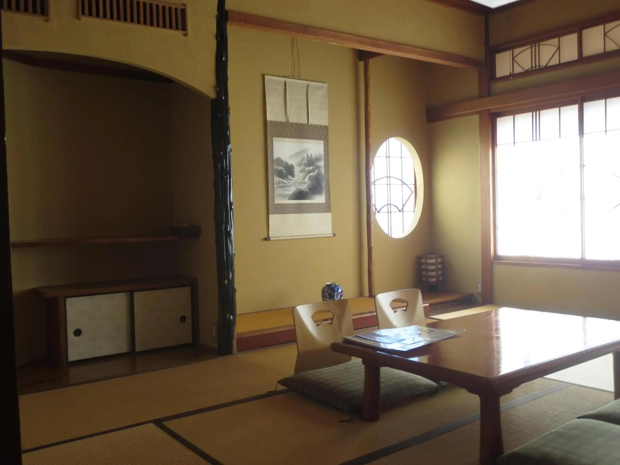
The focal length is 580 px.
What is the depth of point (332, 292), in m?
5.586
